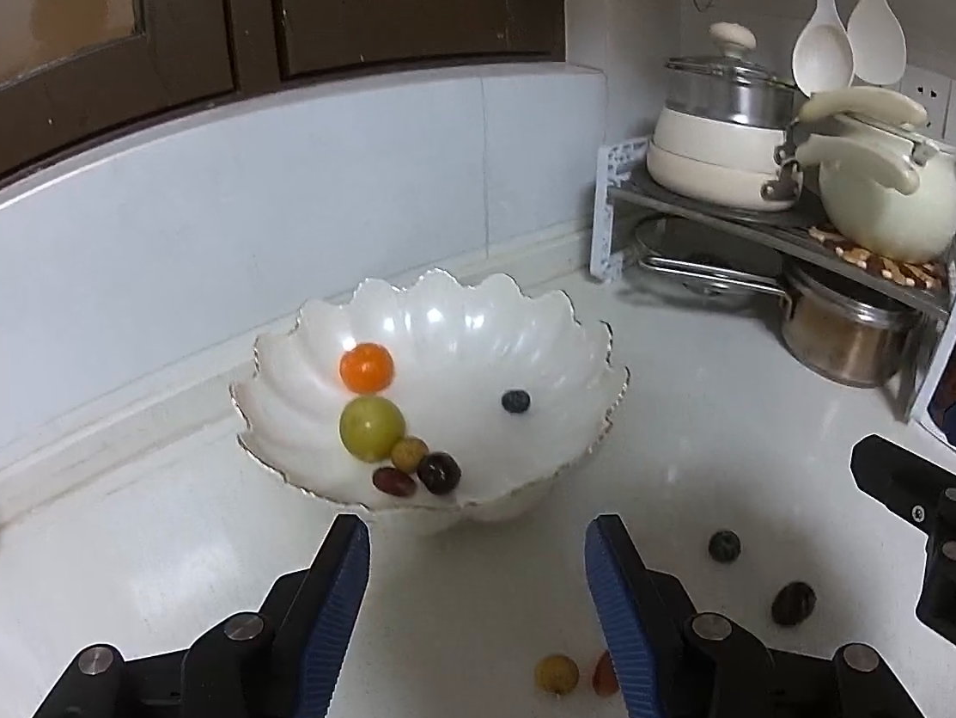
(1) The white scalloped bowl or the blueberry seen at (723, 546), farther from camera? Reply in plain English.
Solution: It would be the white scalloped bowl.
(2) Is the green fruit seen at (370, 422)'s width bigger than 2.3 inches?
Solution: No.
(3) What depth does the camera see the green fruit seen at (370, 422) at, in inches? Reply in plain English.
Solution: Its depth is about 14.2 inches.
